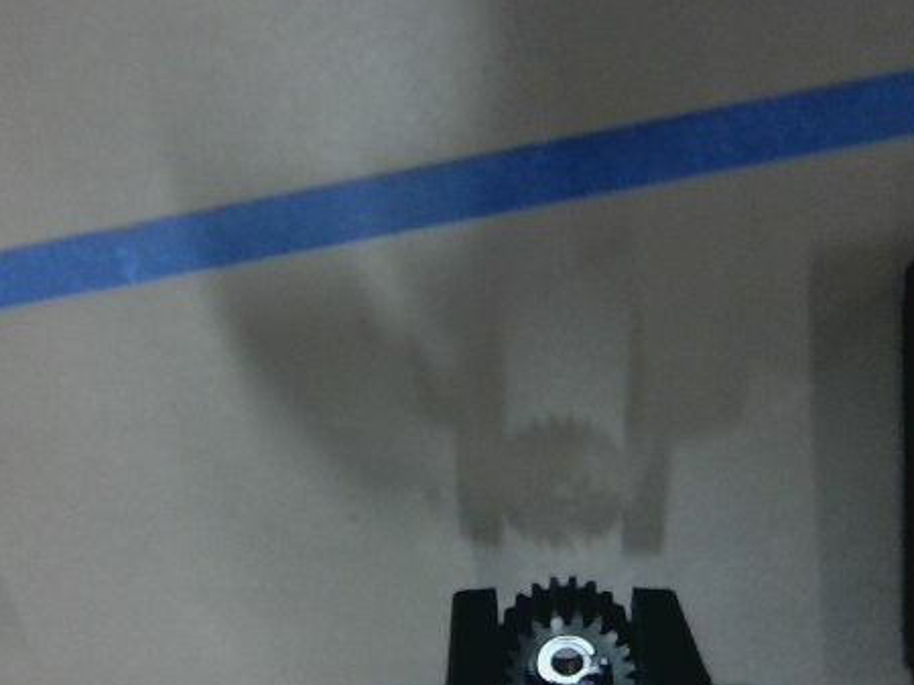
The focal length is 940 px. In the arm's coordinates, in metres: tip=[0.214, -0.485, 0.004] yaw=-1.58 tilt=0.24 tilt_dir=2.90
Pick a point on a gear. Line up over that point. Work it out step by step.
Gear: pixel (569, 663)
Going straight down, the gripper lands at: (564, 648)
Gap right in the picture ≈ 0.001 m
Gap up in the picture ≈ 0.005 m
Picture right, in the arm's axes = (cos(yaw), sin(yaw)) = (cos(-1.58), sin(-1.58)) = (-0.009, -1.000)
Picture up, in the arm's axes = (-sin(yaw), cos(yaw)) = (1.000, -0.009)
Move = gap right × picture right + gap up × picture up = 0.001 × (-0.009, -1.000) + 0.005 × (1.000, -0.009) = (0.005, -0.001) m
Goal = tip + move = (0.214, -0.485) + (0.005, -0.001) = (0.219, -0.486) m
Distance to move = √(0.005² + (-0.001)²) = 0.005 m
Lined up to begin with (within 0.02 m)? 0.005 < 0.02, so yes
